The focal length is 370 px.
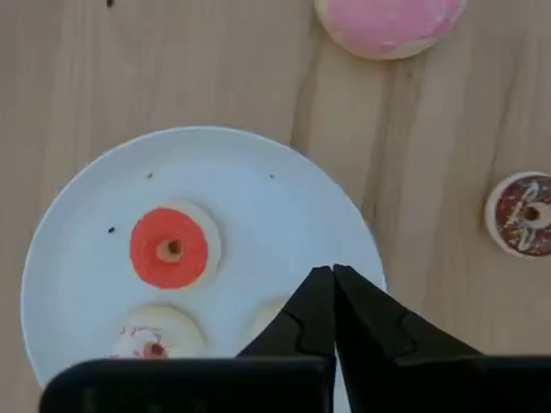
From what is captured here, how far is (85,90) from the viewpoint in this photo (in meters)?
0.219

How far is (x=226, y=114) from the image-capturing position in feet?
0.715

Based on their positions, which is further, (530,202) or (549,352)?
(549,352)

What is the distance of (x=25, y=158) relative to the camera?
0.729 ft

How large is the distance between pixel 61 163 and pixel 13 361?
12.5 centimetres

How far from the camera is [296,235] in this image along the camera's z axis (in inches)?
8.29

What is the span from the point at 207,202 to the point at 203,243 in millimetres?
27

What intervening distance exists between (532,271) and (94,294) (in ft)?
0.861

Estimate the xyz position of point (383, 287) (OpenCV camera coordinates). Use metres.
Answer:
(0.058, 0.044, 0.197)

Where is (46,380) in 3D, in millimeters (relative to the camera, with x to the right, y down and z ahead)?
(-124, 95, 205)

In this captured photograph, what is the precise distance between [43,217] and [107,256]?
4.6 cm

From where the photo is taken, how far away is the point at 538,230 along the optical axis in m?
0.202

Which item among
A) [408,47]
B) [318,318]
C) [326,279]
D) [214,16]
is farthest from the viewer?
[214,16]

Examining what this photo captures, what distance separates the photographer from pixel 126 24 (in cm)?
21.6

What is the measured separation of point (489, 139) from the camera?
216mm

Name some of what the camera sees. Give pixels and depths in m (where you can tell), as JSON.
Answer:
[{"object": "tiny red-orange ring donut", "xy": [175, 248]}, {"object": "round white plate", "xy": [74, 218], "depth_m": 0.209}]

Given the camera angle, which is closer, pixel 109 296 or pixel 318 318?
pixel 318 318

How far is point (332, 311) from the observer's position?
0.075 m
